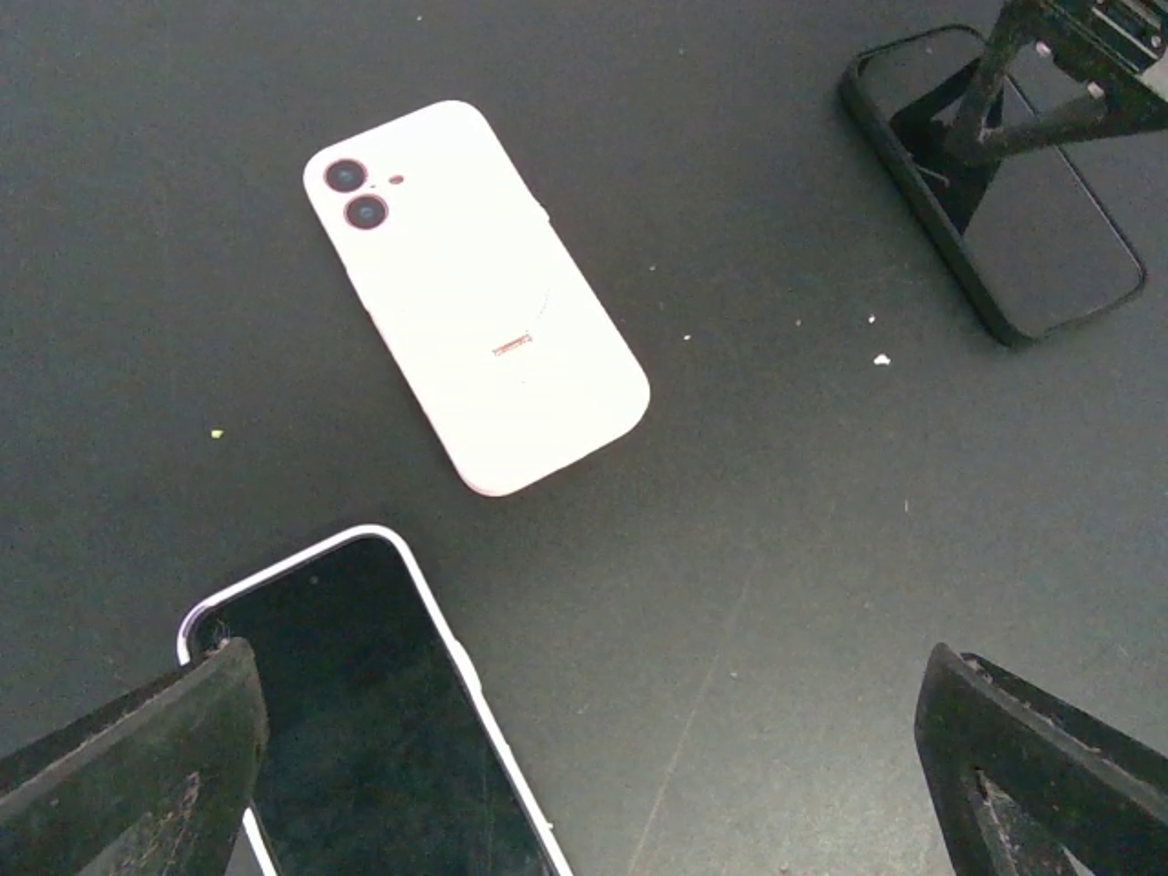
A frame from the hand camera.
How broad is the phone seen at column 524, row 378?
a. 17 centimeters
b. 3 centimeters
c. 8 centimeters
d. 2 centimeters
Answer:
c
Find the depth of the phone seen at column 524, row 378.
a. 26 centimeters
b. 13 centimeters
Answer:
a
